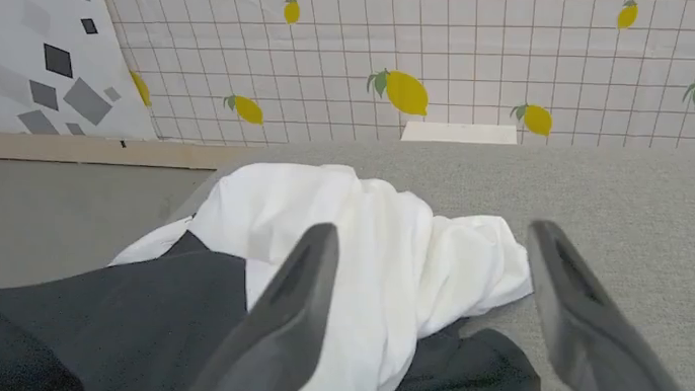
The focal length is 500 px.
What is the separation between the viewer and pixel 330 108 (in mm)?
1030

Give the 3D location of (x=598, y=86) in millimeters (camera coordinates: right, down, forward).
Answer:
(454, -201, 861)

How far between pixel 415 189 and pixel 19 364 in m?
0.27

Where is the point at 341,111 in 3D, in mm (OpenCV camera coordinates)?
(-11, -172, 1029)

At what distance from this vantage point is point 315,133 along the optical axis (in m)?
1.07

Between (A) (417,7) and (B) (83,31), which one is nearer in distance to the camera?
(A) (417,7)

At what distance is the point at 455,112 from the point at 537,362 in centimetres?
77.7

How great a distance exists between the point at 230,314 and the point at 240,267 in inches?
0.92

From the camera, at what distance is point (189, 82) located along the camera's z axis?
108.0cm

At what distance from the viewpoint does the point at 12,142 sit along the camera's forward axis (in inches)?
51.24

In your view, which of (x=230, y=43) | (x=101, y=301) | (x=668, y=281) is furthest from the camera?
(x=230, y=43)

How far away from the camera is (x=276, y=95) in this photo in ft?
3.43

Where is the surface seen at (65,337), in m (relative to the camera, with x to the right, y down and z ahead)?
(-0.106, 0.054, 0.200)

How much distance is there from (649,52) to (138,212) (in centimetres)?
104.8

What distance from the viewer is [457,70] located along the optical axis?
0.92 meters

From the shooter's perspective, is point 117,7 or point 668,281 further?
point 117,7

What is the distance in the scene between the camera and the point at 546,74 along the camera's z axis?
0.88 meters

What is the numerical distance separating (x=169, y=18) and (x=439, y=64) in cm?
52.5

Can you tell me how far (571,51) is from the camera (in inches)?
33.10

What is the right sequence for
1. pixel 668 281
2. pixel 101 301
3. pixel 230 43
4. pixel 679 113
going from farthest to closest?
pixel 230 43, pixel 679 113, pixel 668 281, pixel 101 301

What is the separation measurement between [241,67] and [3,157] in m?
0.73

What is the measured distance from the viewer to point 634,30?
0.79m

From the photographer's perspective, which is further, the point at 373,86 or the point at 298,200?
the point at 373,86
